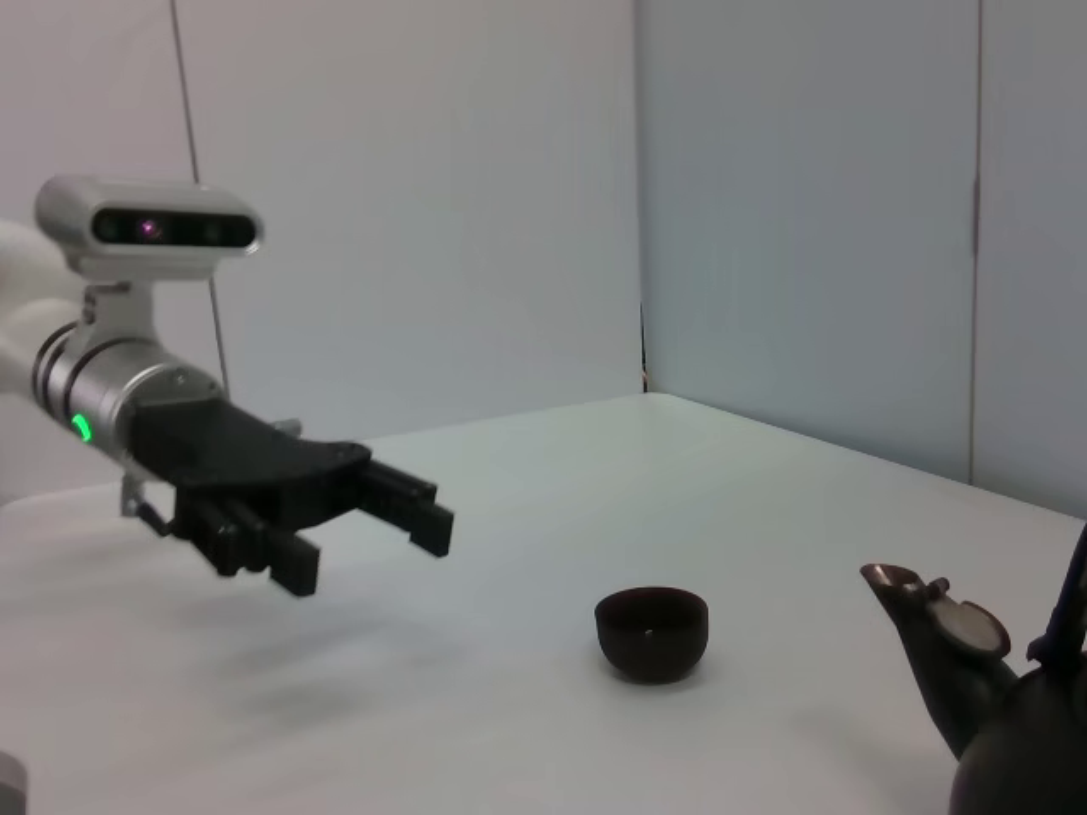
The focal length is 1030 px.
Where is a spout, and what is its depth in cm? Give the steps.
Pixel: (957, 644)
Endpoints: (910, 662), (997, 620)
Size in pixels = sqrt((997 - 910)**2 + (662 - 620)**2) = 97 px
True size ~ 2.7 cm
Depth = focal length * true size / size in pixels = 1030 * 2.7 / 97 = 28.7 cm
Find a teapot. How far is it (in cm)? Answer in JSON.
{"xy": [1013, 729], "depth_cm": 26.7}
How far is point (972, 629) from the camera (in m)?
0.299
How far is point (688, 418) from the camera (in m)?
0.922
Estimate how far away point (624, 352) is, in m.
1.018
